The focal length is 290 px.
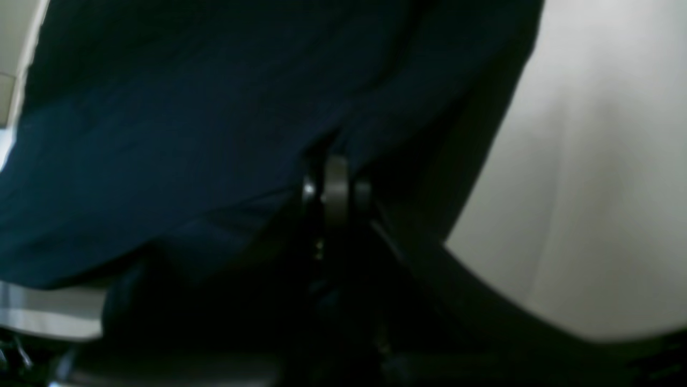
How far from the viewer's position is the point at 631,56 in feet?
0.43

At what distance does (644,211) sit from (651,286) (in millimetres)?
32

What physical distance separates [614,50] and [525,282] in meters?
0.12

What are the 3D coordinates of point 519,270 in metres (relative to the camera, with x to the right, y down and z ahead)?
(0.086, 0.038, 0.145)

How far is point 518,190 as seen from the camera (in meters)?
0.15

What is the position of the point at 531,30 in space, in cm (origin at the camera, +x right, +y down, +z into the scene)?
(9.6, -8.4, 15.0)

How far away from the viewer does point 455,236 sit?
153 mm

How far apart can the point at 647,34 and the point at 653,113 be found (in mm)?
36

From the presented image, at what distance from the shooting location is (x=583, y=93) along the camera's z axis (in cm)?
13.9

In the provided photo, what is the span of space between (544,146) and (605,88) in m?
0.04

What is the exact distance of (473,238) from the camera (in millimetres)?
152

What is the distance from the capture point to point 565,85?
143 mm

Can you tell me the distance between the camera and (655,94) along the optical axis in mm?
125

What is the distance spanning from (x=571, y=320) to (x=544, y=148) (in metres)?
0.08

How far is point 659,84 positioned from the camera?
12.4 cm

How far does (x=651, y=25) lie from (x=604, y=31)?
0.02 m

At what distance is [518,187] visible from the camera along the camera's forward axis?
148 millimetres

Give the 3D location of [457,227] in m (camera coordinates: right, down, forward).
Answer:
(0.059, 0.017, 0.153)
